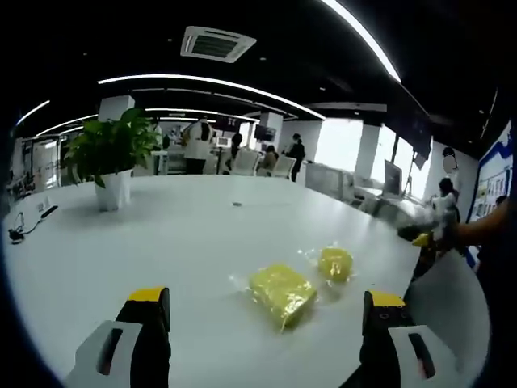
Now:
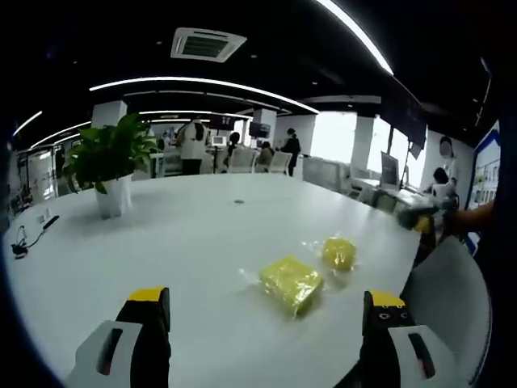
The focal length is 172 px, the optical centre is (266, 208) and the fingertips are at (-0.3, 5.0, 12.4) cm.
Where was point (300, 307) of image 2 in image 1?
[288, 319]
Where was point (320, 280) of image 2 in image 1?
[313, 292]
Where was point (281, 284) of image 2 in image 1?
[271, 294]
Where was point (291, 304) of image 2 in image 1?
[279, 315]
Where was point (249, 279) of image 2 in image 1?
[238, 286]
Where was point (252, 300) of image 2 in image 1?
[240, 308]
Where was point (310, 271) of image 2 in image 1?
[303, 281]
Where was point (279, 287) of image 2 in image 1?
[269, 297]
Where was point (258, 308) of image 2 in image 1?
[246, 317]
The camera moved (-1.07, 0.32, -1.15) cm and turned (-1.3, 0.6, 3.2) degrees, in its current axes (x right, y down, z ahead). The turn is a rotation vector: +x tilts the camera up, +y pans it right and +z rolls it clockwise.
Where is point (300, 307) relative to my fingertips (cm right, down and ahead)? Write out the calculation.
In image 1: (288, 319)
Lens distortion: too large to triangulate
Estimated depth ≈ 21.7 cm
Right of the camera ≈ 4.8 cm
Down from the camera ≈ 14.4 cm
From the fingertips = (right, down, depth) - fingertips = (4.8, 14.4, 21.7) - (-0.3, 5.0, 12.4) = (5.1, 9.4, 9.3) cm
If I closed now, would that point be between the fingertips? no
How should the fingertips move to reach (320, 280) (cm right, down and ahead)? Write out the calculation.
In image 1: (313, 292)
Lens distortion: too large to triangulate
Estimated depth ≈ 25.0 cm
Right of the camera ≈ 8.6 cm
Down from the camera ≈ 11.6 cm
From the fingertips = (right, down, depth) - fingertips = (8.6, 11.6, 25.0) - (-0.3, 5.0, 12.4) = (8.9, 6.6, 12.6) cm
If I closed now, would that point be between the fingertips? no
